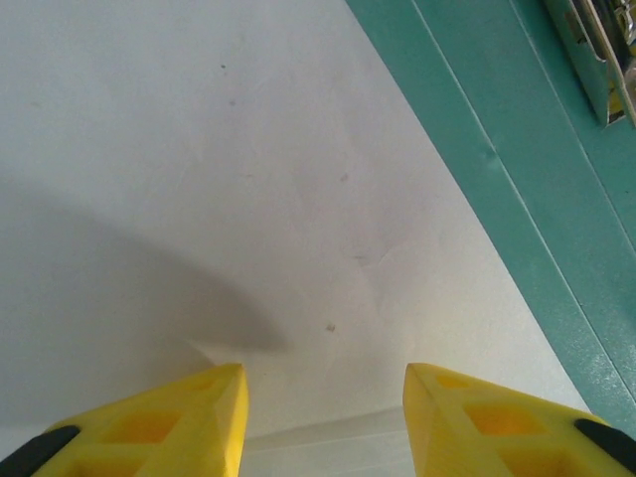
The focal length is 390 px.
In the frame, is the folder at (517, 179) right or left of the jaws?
right
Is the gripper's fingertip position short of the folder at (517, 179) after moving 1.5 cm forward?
yes
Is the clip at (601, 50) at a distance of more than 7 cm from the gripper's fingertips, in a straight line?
yes
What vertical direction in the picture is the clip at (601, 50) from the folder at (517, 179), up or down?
up
